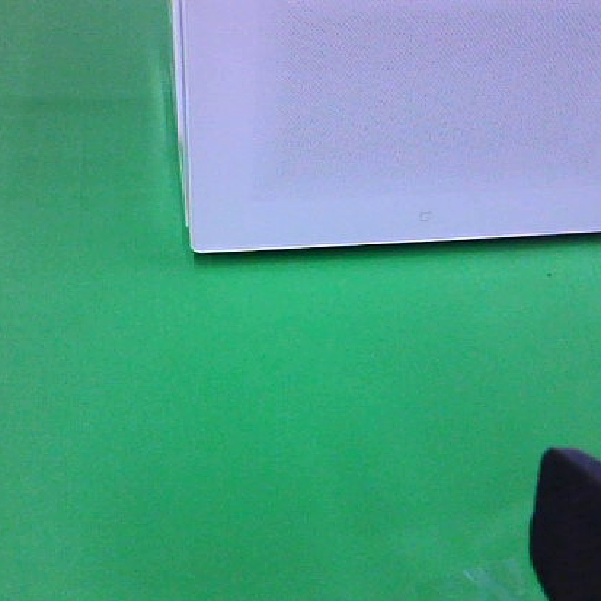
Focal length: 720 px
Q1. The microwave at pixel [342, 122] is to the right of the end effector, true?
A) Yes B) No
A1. A

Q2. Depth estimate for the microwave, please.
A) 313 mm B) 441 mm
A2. B

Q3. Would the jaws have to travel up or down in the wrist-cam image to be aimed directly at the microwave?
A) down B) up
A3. B

